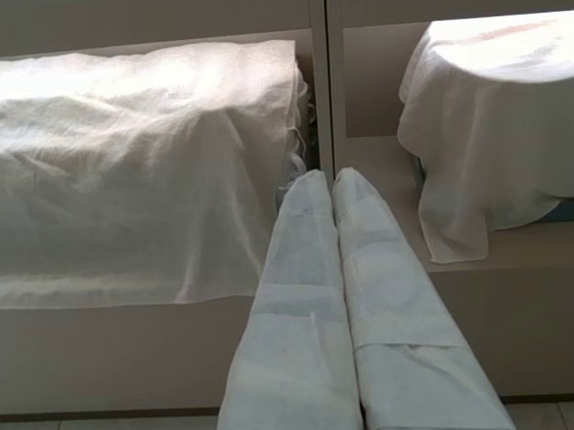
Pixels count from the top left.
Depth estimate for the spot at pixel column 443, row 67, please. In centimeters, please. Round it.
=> I'd say 82 centimeters.
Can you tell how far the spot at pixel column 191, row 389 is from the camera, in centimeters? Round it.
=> I'd estimate 110 centimeters.
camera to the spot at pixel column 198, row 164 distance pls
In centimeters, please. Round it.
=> About 85 centimeters.
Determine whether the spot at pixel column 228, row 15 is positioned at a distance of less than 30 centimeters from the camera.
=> no
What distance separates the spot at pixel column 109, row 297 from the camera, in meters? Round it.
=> The spot at pixel column 109, row 297 sits about 0.90 meters away.
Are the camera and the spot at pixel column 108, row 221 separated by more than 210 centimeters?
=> no
